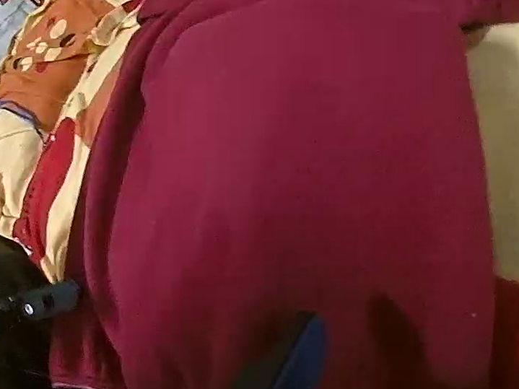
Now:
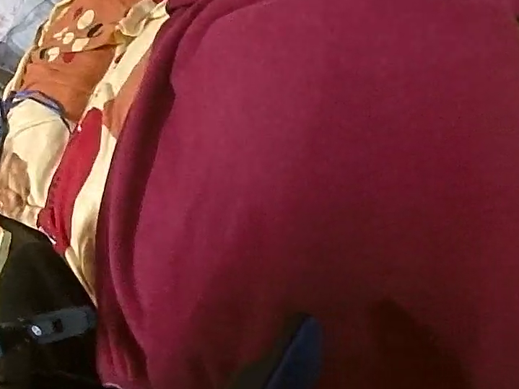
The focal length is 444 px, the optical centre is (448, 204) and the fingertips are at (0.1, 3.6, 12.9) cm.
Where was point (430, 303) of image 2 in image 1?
[383, 294]
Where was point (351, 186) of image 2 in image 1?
[307, 186]
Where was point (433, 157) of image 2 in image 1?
[383, 157]
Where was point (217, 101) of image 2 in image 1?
[185, 110]
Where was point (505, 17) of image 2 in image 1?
[450, 26]
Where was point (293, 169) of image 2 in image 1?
[254, 172]
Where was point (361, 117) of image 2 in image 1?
[316, 120]
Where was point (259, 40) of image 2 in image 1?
[225, 51]
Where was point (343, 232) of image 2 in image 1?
[301, 229]
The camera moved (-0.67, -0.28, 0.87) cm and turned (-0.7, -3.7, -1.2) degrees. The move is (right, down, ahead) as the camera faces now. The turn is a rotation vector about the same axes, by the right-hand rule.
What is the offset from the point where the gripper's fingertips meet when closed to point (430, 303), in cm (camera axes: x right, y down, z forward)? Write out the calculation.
In image 1: (383, 294)
Lens distortion: small
With the camera's turn undone = (383, 294) rotated by (0.7, 3.7, 1.2) degrees = (410, 287)
Parallax in x = 410 - 430 = -20 px
Pixels from centre = 410 - 448 = -38 px
Depth = (focal length · move right - pixels from centre · move ahead) / parallax = (444 · (-0.67) - (-38) · 0.87) / (-20) = (-297.48 - (-33.06)) / (-20) = -264.42 / (-20) = 13.2 cm
Right of the camera = (x - centre x) · depth / focal length = (430 - 448) · 13.2 / 444 = -0.5 cm
Down from the camera = (y - centre y) · depth / focal length = (303 - 204) · 13.2 / 444 = 2.9 cm
Offset = (right, down, depth) - fingertips = (-0.5, 2.9, 13.2) - (0.1, 3.6, 12.9) = (-0.6, -0.7, 0.3) cm
Would the fingertips close on that exact spot? yes
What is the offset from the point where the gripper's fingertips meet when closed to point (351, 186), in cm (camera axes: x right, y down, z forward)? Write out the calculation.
In image 1: (307, 186)
Lens distortion: too large to triangulate
Depth by eye ≈ 14.1 cm
Right of the camera = (x - centre x) · depth / focal length = (351 - 448) · 14.1 / 444 = -3.1 cm
Down from the camera = (y - centre y) · depth / focal length = (186 - 204) · 14.1 / 444 = -0.6 cm
Offset = (right, down, depth) - fingertips = (-3.1, -0.6, 14.1) - (0.1, 3.6, 12.9) = (-3.2, -4.2, 1.2) cm
Would the fingertips close on that exact spot? no
